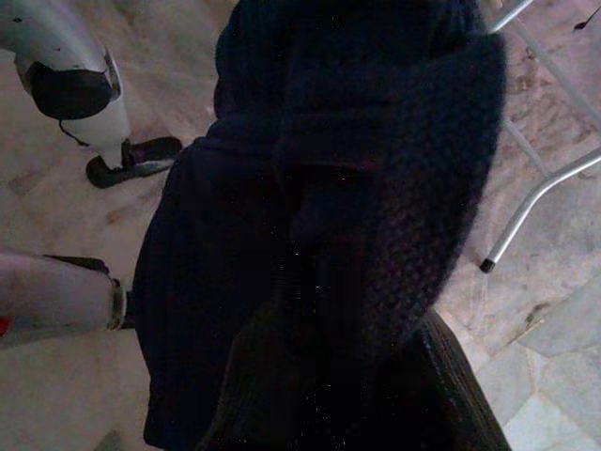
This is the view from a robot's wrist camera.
Question: Work out how far the spot at pixel (77, 297) is from the camera's viewpoint.
Answer: About 383 millimeters.

Question: What distance separates the spot at pixel (553, 287) from the camera?
Answer: About 854 millimeters from the camera.

Question: I need to know: is the spot at pixel (68, 209) over 1100 millimeters from the camera?
Answer: No

